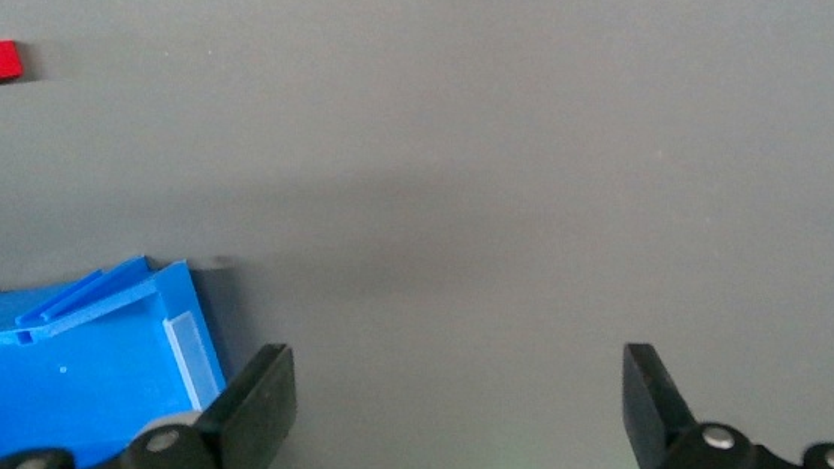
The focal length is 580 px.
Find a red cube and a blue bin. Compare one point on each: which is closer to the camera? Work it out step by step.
Red cube: at (11, 62), depth ≈ 57.3 cm
Blue bin: at (90, 355), depth ≈ 64.5 cm
Comparison: 57.3 < 64.5
Answer: red cube
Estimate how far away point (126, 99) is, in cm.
58.4
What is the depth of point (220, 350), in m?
0.654
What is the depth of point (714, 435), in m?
0.103
